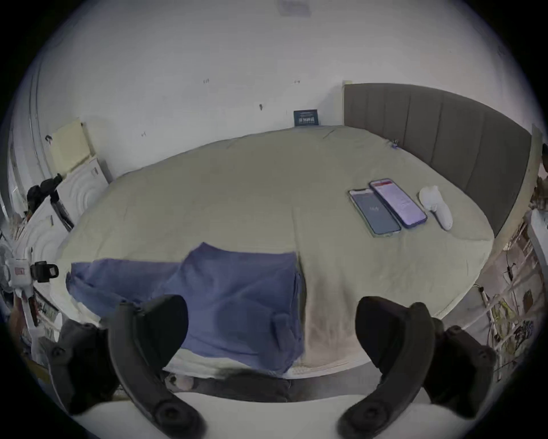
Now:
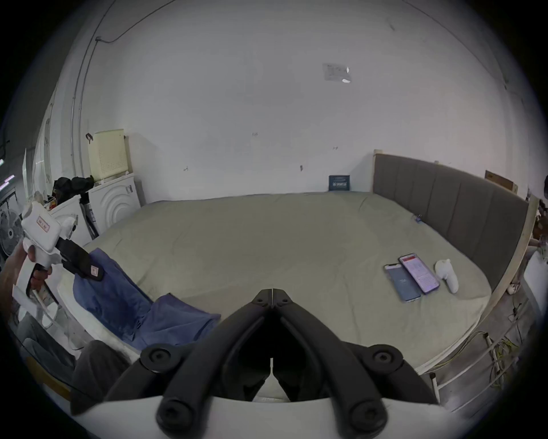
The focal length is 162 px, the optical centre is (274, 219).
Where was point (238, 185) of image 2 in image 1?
[197, 137]
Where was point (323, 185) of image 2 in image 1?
[288, 121]
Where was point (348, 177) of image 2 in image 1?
[315, 111]
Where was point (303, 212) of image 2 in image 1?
[260, 147]
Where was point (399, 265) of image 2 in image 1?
[369, 190]
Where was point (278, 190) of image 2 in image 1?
[240, 133]
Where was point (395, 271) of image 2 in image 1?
[364, 198]
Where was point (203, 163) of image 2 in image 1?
[159, 123]
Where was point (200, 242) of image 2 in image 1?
[150, 198]
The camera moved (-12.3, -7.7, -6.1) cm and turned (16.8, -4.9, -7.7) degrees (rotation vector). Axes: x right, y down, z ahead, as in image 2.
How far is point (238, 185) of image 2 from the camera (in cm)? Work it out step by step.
Same point in image 1: (197, 137)
Lens distortion: too large to triangulate
Depth by eye ≈ 126.3 cm
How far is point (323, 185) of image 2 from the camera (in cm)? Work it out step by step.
Same point in image 1: (288, 121)
Lens distortion: too large to triangulate
Depth by eye ≈ 122.8 cm
